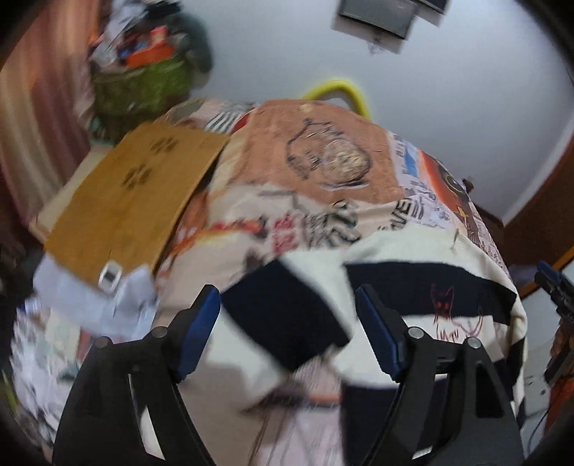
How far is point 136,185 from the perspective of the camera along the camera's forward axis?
1.341 feet

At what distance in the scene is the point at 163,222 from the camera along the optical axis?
0.38m

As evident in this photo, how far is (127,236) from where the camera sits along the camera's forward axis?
1.113ft

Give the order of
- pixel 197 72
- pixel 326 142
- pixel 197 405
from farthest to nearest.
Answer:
pixel 197 72
pixel 326 142
pixel 197 405

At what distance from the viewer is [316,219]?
389 mm

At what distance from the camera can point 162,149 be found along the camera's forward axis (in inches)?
19.49

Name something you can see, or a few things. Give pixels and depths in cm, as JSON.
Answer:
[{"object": "red cat drawing", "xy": [445, 308], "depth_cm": 27.0}, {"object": "printed bedspread", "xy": [323, 172], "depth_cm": 52.3}, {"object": "striped sleeve", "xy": [283, 323], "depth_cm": 22.0}, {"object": "tan wooden lap board", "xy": [133, 194], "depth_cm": 39.3}]

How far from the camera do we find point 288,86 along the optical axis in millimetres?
1177

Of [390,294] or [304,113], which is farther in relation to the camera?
[304,113]

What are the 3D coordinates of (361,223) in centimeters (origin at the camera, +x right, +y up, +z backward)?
(13.9, 1.5, -39.9)

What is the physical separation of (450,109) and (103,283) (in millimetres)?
1843

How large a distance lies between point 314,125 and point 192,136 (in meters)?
0.35

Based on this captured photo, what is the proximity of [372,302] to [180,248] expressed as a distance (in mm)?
290

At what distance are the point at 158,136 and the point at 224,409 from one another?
0.67m

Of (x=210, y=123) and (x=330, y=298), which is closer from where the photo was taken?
(x=330, y=298)

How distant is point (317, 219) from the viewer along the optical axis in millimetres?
389

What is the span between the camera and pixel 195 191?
0.46 meters

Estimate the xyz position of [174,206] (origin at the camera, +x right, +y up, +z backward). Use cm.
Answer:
(-23.0, 5.2, -40.4)
